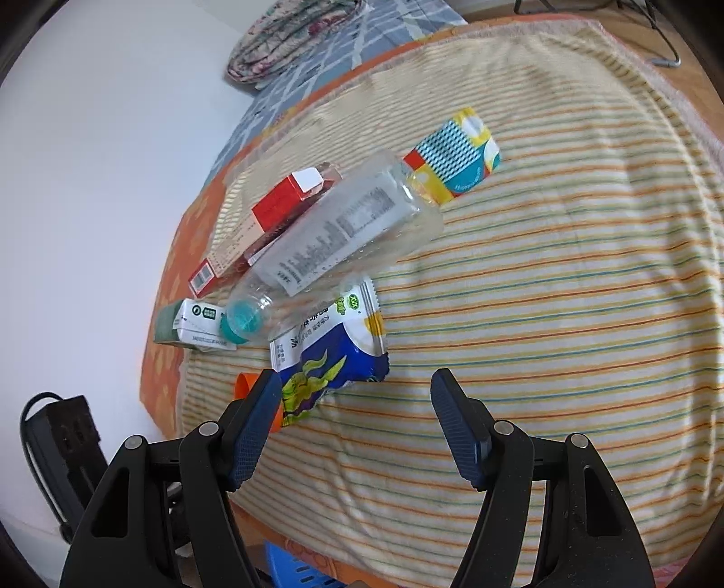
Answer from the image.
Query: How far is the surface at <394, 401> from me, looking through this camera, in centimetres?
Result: 14.1 centimetres.
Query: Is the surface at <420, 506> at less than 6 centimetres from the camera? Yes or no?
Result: No.
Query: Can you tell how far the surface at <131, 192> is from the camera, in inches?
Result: 25.7 inches.
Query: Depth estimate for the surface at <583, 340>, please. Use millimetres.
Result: 94 millimetres.
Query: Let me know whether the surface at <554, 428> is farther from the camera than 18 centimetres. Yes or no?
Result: No.
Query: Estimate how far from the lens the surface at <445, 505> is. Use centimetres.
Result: 10.7 centimetres.
